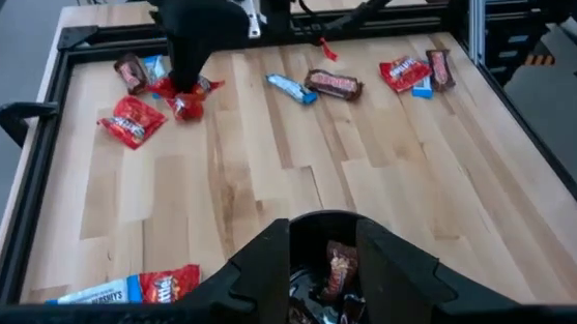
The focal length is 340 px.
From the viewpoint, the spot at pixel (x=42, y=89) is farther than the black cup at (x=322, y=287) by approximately 17.9cm.
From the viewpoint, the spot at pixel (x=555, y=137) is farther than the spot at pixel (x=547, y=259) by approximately 127.4cm.
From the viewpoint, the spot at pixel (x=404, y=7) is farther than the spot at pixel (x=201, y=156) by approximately 21.9cm.
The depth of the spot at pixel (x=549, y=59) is 205.5cm.
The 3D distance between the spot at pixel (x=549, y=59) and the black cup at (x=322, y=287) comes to 243.7cm.
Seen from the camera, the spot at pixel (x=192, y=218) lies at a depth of 43.1cm.
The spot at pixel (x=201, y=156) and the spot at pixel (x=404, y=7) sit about 53.3cm from each other.
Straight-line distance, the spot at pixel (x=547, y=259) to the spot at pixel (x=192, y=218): 45.8cm.
